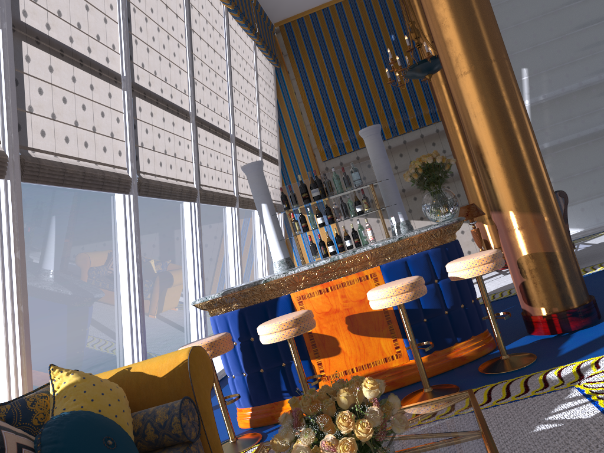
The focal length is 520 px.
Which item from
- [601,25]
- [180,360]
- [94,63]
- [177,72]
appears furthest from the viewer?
[601,25]

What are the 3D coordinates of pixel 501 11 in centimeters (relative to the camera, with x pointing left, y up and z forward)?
(-353, 415, 984)

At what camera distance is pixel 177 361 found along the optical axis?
9.07 feet

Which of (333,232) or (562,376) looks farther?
(333,232)

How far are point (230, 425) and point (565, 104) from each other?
8769mm

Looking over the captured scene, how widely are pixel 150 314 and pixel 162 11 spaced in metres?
21.6

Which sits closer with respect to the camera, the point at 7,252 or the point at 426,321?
the point at 7,252

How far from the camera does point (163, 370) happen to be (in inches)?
109

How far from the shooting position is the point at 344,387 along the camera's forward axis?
1.79 m

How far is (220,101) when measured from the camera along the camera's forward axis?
738cm

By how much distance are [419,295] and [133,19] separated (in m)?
3.83

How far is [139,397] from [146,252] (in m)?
24.2

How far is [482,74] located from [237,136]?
4.75 m

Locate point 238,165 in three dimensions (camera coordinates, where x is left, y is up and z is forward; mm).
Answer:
(1149, 1017, 7987)

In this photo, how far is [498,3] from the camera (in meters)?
9.84

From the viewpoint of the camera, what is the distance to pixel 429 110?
33.1 ft

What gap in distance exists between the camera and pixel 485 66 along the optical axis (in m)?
3.97

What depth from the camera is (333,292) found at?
3.89 metres

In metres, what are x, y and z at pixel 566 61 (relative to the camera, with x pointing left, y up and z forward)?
(-4.67, 3.14, 9.64)

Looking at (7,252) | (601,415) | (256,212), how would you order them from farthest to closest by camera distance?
(256,212), (7,252), (601,415)

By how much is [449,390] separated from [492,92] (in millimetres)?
2216

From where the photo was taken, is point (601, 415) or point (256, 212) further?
point (256, 212)

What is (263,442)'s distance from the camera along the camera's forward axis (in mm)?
2368
